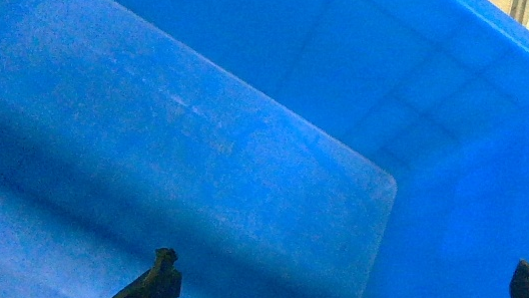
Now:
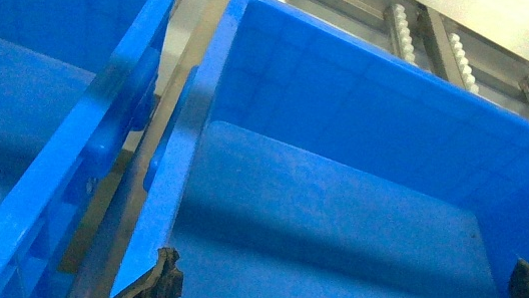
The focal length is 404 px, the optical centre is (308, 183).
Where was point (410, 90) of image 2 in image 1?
out of view
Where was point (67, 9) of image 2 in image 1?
[364, 91]
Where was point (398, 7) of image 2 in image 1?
out of view
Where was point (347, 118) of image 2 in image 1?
out of view
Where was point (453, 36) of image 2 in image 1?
out of view
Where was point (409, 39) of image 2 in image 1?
out of view
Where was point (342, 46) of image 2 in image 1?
out of view
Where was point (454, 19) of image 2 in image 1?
out of view
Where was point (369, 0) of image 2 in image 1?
out of view
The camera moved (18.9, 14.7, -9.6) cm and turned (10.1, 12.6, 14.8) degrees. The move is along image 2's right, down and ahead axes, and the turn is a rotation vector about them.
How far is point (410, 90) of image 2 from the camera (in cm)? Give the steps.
In image 1: out of view, so can't triangulate
Estimated depth ≈ 42.8 cm
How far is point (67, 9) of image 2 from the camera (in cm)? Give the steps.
In image 1: (364, 91)
Lens distortion: small
Corrected for the turn = (364, 91) rotated by (-10.1, -12.6, -14.8) degrees = (260, 164)
Disparity in x = 260 - 67 = 193 px
Pixels from centre = 260 - 308 = -48 px
Depth = (focal length × move right - pixels from centre × move ahead) / disparity = (404 × 18.9 - (-48) × (-9.6)) / 193 = (7635.6 - 460.8) / 193 = 7174.8 / 193 = 37.2 cm
